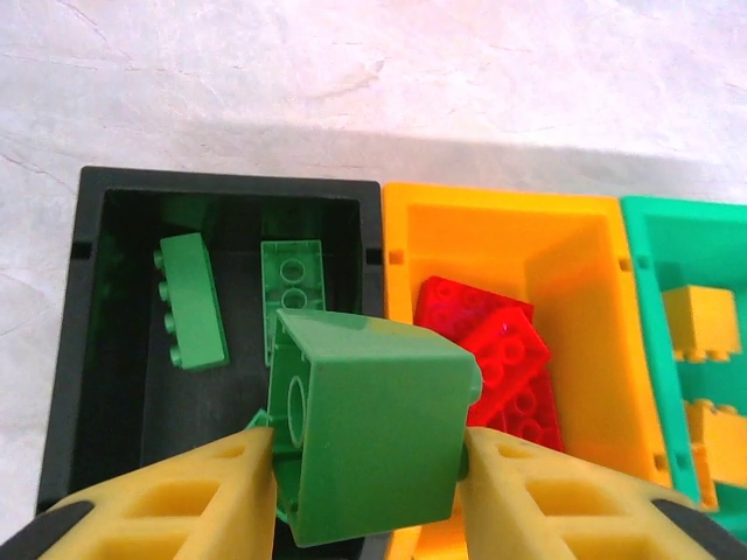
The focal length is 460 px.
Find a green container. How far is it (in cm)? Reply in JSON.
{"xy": [685, 242], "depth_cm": 25.5}
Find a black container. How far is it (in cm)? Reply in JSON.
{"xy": [128, 411], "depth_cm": 20.9}
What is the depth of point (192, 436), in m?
0.231
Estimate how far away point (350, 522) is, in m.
0.079
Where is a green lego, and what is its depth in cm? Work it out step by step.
Pixel: (182, 259)
Endpoints: (177, 236), (201, 368)
Span in the image = √((201 - 177)² + (368 - 236)²) = 134 px
Actual span ≈ 6.4 cm
Depth = focal length · actual span / span in the image = 460 · 6.4 / 134 = 22.0 cm
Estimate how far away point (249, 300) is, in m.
0.252
